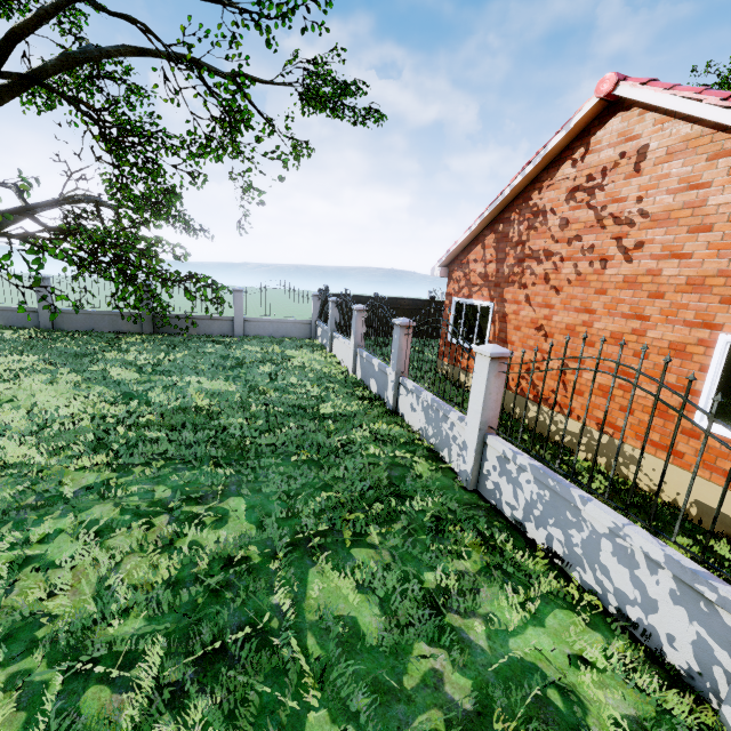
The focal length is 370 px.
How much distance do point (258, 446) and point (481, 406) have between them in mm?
4131

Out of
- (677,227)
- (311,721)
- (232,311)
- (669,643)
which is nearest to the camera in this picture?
(311,721)

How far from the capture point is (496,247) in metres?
9.69

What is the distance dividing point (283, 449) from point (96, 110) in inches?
674

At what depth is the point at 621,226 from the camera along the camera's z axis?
653 cm

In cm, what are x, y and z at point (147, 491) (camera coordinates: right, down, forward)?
(-316, 183, 531)

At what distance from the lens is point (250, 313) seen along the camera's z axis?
97.1ft

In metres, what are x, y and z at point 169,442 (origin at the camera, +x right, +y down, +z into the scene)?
(-3.65, 1.44, 6.81)

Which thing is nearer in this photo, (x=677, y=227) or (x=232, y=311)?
(x=677, y=227)

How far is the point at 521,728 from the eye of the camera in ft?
9.15

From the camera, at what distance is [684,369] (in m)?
5.63

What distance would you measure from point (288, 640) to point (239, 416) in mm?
5177

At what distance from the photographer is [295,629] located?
3480mm

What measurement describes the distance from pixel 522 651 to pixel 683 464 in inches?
168

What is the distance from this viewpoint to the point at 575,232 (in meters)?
7.43

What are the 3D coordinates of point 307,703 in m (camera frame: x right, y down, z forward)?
(-0.46, 2.69, 2.91)

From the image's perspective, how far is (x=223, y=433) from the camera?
7230 mm

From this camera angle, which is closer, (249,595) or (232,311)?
(249,595)

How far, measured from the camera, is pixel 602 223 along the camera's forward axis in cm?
688

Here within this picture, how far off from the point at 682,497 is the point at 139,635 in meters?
7.36

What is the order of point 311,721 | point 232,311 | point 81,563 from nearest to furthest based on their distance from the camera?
point 311,721
point 81,563
point 232,311

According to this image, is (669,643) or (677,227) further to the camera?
(677,227)

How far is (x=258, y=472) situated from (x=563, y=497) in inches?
176
